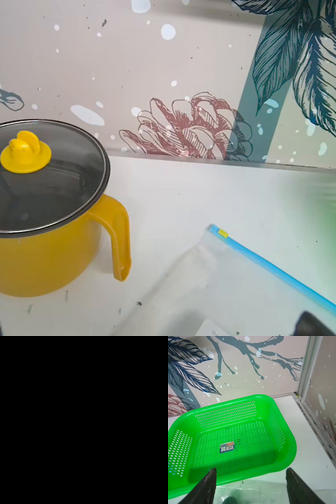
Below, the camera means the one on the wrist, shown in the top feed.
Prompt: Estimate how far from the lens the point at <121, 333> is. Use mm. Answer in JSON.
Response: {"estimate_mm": 317}

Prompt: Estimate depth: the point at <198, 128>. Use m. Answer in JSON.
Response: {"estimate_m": 0.576}

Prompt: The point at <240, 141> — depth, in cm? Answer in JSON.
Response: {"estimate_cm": 60.2}

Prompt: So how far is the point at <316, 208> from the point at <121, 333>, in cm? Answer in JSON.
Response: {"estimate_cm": 38.0}

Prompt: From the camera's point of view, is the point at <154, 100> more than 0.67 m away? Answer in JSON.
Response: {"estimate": false}

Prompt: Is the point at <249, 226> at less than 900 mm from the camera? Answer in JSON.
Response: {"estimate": true}

